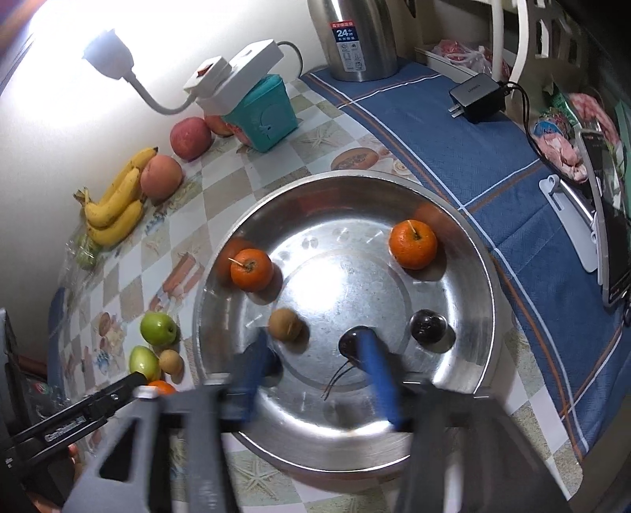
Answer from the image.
Guess how far pixel (180, 129) is from the lens. A rough figure will do.
Answer: 299 mm.
Distance of pixel (479, 341) from the lens? A rough figure will do.
Answer: 127 mm.
Which has more distance from the camera: pixel (343, 367) or pixel (198, 180)?
Answer: Pixel (198, 180).
how far away is pixel (388, 132) from the camera in this shot
A rough figure will do.
Answer: 241 mm.
I need to know which of pixel (503, 387) and pixel (117, 242) is farther from the camera.
Answer: Pixel (117, 242).
